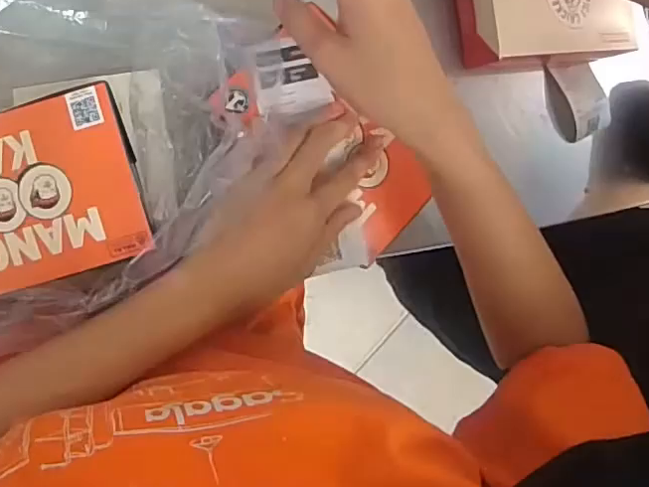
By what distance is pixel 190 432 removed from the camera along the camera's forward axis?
26.8 cm

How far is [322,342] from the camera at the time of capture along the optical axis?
4.718 ft

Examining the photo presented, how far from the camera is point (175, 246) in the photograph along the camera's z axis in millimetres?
368

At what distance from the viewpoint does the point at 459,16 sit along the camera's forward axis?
1.681 ft

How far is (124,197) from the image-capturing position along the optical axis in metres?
0.35

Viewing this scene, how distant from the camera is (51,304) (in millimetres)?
353

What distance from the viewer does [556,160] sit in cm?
56.2

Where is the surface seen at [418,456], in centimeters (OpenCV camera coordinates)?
(4.4, 9.5, 26.0)

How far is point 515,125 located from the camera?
545 millimetres

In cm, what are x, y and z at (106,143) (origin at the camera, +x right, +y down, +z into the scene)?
(-13.0, -5.8, 34.7)

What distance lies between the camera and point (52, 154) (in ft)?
1.11
